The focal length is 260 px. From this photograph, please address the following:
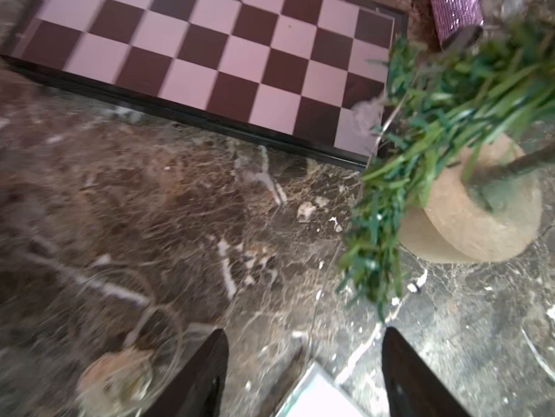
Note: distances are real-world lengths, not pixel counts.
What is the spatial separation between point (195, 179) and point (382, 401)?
0.200 meters

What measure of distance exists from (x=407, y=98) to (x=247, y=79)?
13.9 cm

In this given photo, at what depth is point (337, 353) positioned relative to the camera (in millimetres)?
182

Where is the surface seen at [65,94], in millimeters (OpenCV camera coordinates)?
(-162, -83, 213)

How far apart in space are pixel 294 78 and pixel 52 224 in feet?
0.638

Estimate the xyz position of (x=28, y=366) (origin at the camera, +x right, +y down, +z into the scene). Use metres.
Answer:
(-0.149, 0.089, 0.176)

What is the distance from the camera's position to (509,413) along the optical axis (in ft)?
0.581

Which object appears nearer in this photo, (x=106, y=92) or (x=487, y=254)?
(x=487, y=254)

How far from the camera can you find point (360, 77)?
0.644ft

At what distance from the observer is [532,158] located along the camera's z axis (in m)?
0.121

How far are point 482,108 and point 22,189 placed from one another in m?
0.270

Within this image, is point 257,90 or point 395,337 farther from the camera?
point 257,90

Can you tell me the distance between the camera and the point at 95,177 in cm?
20.1

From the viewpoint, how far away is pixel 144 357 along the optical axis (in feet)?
0.551

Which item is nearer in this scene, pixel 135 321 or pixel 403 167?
pixel 403 167

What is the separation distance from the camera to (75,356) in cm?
17.8

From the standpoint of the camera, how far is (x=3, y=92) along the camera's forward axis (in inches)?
8.31

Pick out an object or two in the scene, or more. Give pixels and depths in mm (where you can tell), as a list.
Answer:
- chessboard (202, 56): 193 mm
- fine strand (339, 247)
